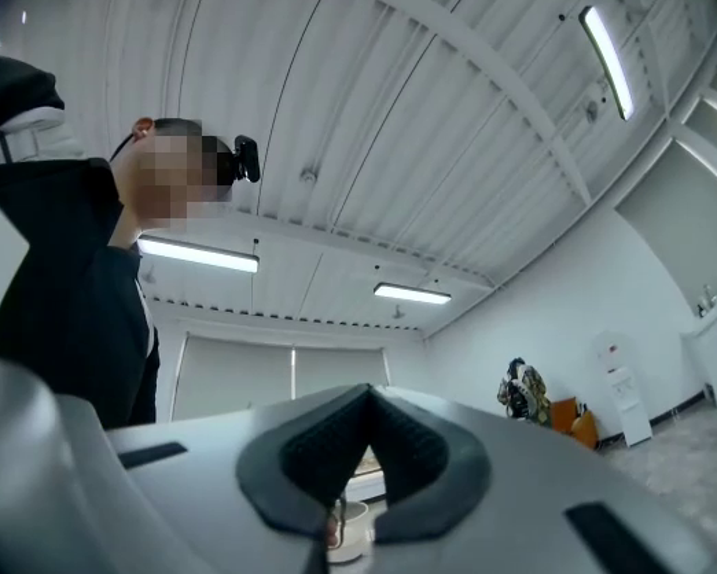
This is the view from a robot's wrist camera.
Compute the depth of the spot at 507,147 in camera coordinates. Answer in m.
1.38m
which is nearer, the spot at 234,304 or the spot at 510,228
the spot at 510,228
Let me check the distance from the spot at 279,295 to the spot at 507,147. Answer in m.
3.13m
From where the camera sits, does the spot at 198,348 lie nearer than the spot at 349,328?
yes
